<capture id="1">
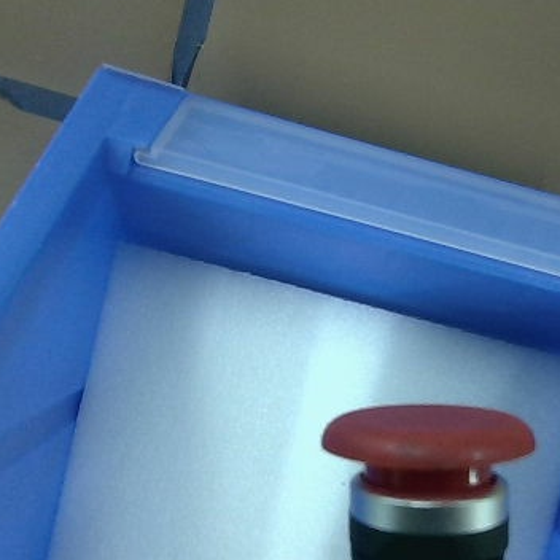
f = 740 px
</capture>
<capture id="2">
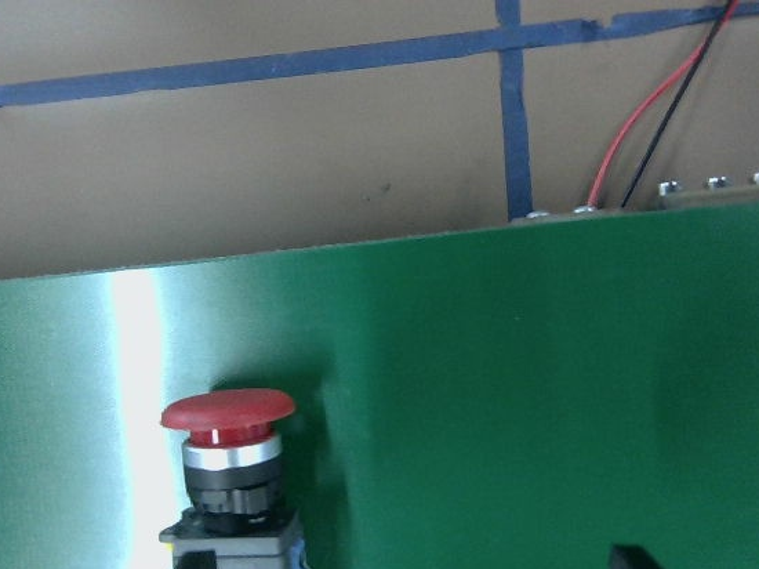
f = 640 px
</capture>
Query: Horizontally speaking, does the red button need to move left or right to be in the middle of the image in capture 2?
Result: Right.
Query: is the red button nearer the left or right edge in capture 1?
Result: Right.
